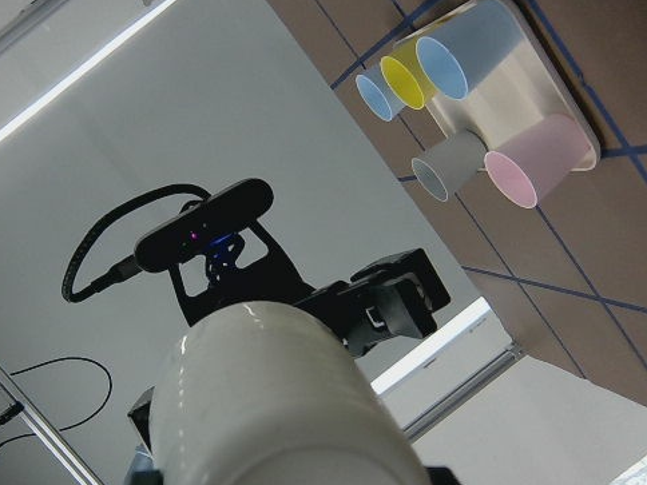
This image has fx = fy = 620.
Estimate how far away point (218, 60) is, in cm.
230.8
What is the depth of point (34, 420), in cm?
125.7
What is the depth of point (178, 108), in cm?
231.7
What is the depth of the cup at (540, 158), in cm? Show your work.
Actual size ~ 6.5 cm
Edges: (517, 135), (562, 180)
Apparent size = sqrt((562 - 517)**2 + (180 - 135)**2) = 64 px
Distance = focal length * actual size / apparent size = 620 * 6.5 / 64 = 63.0 cm
